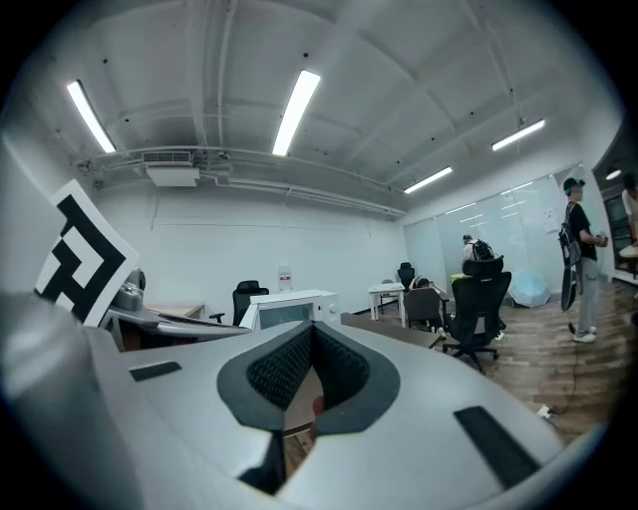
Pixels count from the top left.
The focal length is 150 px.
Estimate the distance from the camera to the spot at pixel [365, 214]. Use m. 4.13
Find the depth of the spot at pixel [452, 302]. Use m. 2.88
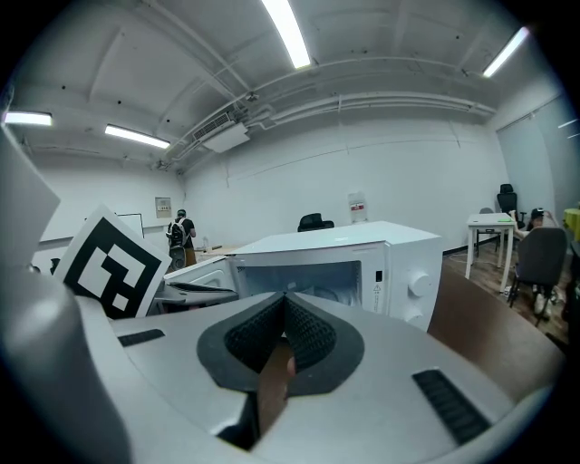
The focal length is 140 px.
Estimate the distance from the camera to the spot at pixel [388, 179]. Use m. 1.90
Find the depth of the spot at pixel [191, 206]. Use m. 3.49
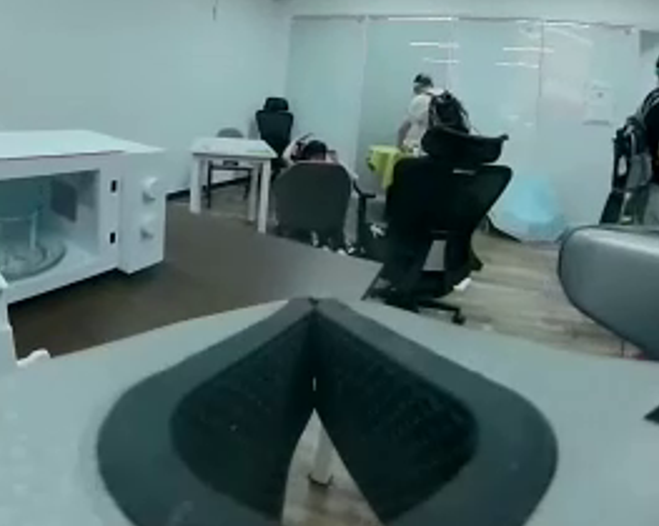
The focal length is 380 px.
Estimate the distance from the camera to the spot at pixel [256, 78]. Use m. 4.26
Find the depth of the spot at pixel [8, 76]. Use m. 1.79
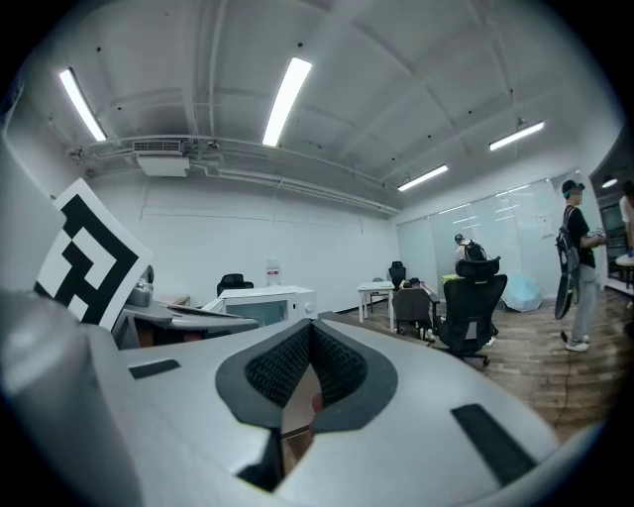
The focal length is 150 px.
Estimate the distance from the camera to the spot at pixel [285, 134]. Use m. 2.54
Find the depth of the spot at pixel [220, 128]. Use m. 2.00
